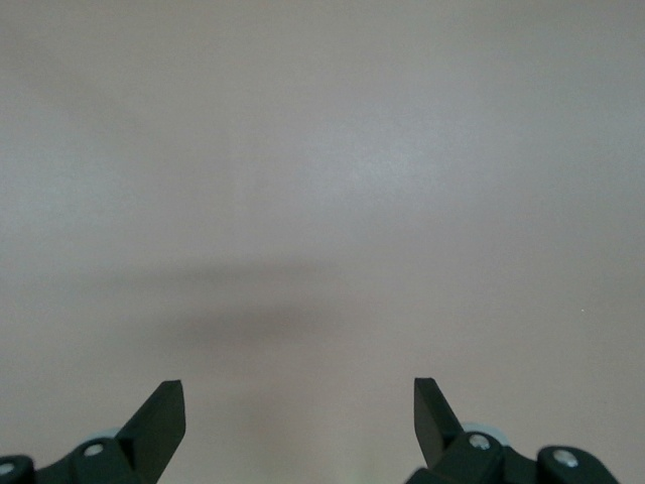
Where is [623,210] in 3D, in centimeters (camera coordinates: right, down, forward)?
(49.2, -5.5, 63.7)

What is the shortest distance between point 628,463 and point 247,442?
2.201 ft

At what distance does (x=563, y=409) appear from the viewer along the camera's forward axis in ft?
2.210

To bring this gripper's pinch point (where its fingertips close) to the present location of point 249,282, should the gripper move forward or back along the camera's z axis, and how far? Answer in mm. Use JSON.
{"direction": "forward", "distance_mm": 489}

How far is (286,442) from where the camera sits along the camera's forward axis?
0.681 meters

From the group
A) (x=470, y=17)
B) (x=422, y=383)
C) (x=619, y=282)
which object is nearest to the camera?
(x=422, y=383)

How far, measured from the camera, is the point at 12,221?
25.27 inches

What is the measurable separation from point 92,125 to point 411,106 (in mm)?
517

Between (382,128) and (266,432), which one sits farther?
(266,432)

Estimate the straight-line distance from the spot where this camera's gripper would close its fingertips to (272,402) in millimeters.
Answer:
559

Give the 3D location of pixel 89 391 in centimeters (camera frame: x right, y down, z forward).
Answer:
(-41.0, 25.7, 67.1)

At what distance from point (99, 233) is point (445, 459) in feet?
2.238

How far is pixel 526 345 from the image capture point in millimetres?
662

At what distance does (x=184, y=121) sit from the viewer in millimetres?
626

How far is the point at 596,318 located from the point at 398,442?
400mm

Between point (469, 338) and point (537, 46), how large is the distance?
484mm

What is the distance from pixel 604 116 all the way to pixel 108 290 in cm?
86.4

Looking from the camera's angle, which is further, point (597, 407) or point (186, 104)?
point (597, 407)

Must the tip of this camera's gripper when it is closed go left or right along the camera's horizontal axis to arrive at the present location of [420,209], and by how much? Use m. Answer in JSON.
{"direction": "right", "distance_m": 0.168}

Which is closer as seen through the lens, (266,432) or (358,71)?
(358,71)

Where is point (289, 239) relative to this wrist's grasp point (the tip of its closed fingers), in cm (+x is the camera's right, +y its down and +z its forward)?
(-4.7, -6.7, 48.1)

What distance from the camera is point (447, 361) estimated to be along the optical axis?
26.19 inches

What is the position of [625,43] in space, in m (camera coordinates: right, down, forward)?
(0.472, -0.314, 0.609)

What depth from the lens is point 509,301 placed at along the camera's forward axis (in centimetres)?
65.5

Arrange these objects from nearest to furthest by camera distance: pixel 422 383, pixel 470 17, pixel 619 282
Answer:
pixel 422 383 < pixel 470 17 < pixel 619 282

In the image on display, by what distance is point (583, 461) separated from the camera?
0.093m

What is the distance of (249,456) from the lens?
26.91 inches
